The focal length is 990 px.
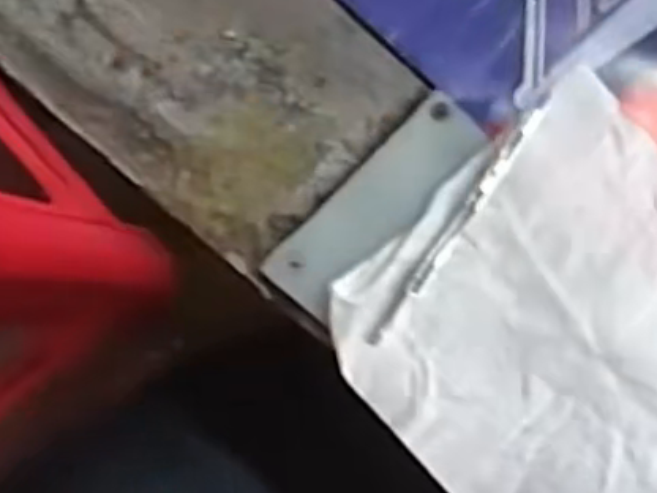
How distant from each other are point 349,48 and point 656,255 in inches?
5.56

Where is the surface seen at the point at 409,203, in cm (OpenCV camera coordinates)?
(3.0, -1.6, 36.5)

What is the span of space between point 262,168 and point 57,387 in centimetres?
57.9

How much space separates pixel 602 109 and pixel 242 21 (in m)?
0.141

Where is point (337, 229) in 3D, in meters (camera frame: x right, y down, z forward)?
(0.004, -0.006, 0.365)

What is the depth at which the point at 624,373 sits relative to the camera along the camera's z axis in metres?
0.361

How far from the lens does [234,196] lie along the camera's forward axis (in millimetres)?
374

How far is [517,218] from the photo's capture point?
365 millimetres

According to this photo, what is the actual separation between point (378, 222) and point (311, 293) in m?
0.036

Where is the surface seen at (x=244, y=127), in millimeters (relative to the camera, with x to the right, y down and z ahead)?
(-30, -44, 376)

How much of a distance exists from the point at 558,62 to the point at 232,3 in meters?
0.125

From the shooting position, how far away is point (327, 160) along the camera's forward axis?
375 millimetres

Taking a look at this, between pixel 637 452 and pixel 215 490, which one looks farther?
pixel 215 490

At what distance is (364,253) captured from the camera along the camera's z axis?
0.362 metres

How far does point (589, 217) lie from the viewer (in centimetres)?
36.7

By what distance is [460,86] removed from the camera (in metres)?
0.377

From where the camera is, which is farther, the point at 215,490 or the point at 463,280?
the point at 215,490

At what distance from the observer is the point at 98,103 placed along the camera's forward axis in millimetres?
375

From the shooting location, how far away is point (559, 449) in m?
0.358

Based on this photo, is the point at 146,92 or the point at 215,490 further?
the point at 215,490

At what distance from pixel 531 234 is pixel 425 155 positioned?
49 millimetres
